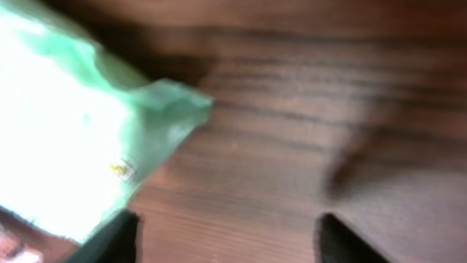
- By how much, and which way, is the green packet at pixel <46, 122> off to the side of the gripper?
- left 49 mm
